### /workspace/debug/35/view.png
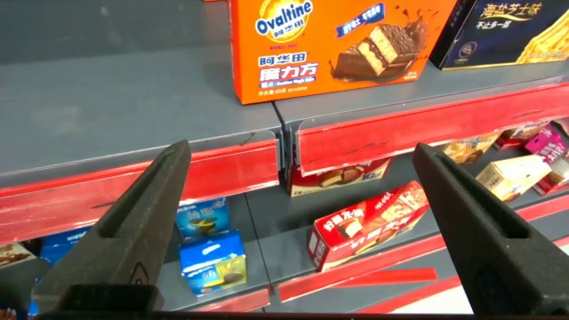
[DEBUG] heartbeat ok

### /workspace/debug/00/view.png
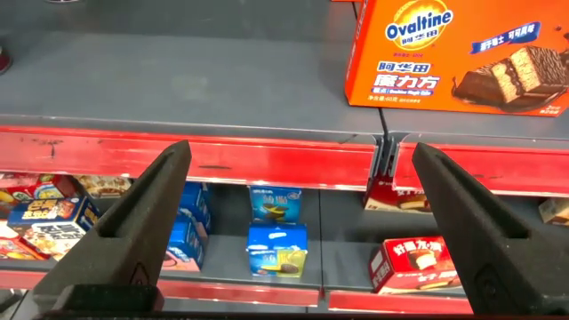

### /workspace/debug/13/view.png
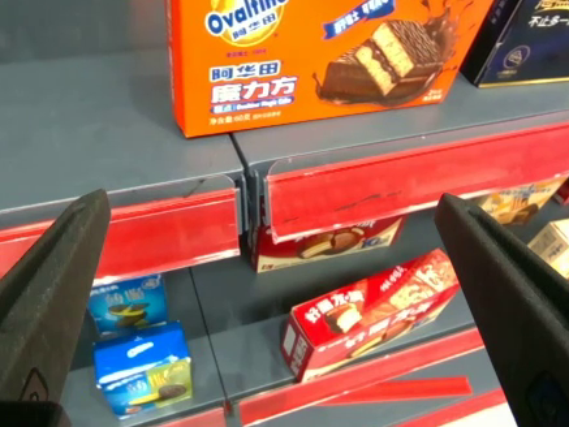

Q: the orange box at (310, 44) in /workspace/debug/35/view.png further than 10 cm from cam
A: Yes.
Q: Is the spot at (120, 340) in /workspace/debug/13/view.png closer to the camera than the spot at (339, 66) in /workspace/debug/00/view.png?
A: No.
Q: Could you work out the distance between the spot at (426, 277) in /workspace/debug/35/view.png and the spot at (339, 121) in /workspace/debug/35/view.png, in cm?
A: About 66.6 cm.
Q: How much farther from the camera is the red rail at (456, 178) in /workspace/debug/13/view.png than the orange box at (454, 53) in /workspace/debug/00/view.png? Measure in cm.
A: 8.0 cm.
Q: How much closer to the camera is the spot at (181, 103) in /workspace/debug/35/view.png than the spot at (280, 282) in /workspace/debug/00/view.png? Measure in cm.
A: 28.9 cm.
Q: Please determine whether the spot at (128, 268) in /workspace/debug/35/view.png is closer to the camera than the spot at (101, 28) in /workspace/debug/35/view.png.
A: Yes.
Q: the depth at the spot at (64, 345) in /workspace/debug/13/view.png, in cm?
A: About 8.7 cm.
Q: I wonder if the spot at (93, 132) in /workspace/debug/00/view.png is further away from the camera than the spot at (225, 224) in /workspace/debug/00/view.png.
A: No.
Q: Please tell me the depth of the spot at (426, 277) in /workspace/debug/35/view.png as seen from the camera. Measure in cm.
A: About 72.8 cm.
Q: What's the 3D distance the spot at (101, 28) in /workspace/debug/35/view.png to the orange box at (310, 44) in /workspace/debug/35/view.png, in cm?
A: About 25.1 cm.
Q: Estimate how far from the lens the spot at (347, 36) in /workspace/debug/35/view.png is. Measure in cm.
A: About 22.2 cm.
